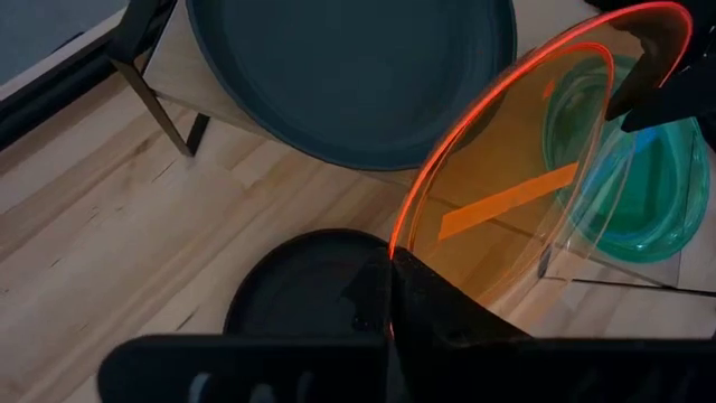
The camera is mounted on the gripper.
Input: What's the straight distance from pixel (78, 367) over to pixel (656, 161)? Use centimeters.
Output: Around 48.1 centimeters.
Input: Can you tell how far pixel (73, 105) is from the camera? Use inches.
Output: It's 11.8 inches away.
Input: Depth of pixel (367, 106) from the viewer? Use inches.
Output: I'd estimate 8.1 inches.
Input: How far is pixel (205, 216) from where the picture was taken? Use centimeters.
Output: It's roughly 32.1 centimeters from the lens.
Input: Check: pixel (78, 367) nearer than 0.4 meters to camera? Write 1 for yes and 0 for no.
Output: 1
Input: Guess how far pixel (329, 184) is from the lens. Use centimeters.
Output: Close to 35.9 centimeters.
